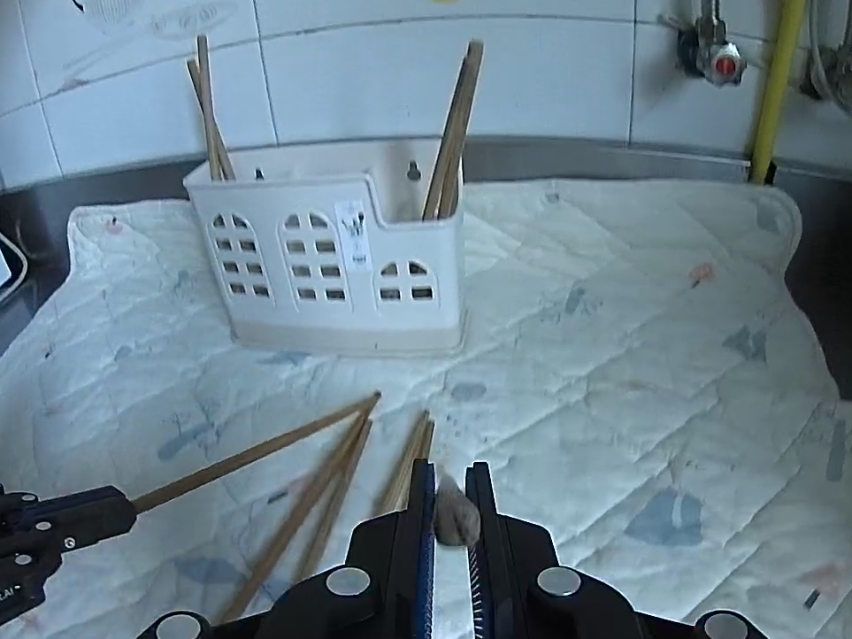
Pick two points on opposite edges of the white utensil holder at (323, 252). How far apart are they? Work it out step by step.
Real size ≈ 15.7 cm
Edge pixels: (319, 143), (331, 352)
Size in the image = √((331 − 319)² + (352 − 143)²) = 209 px
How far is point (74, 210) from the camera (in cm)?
53.3
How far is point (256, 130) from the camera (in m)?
0.488
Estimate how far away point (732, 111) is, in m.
0.396
